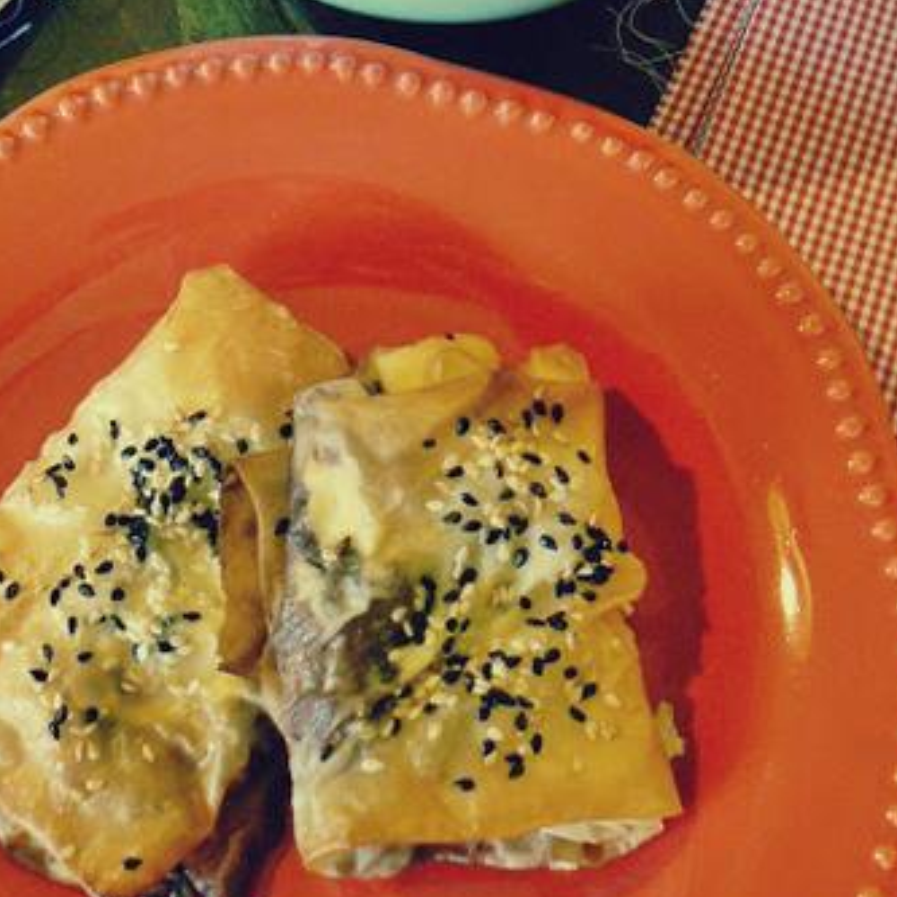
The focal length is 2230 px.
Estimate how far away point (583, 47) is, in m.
0.527
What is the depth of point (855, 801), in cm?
44.6
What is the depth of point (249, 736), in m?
0.451
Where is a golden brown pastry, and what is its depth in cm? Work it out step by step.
Location: (461, 623)
Endpoints: (440, 338), (483, 860)
Span in the image = sqrt((483 - 440)**2 + (860 - 338)**2) = 524 px
True span ~ 10.7 cm
Distance from the camera = focal length * true span / span in the image = 2230 * 10.7 / 524 = 45.5 cm
